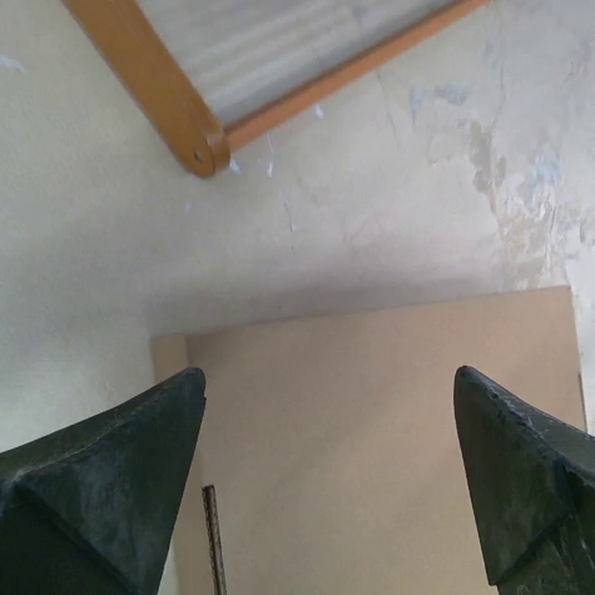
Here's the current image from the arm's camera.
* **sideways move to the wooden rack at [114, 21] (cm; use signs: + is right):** -9.8
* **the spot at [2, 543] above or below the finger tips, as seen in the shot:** below
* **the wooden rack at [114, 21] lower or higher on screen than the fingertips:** higher
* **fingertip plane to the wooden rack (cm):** 15.4
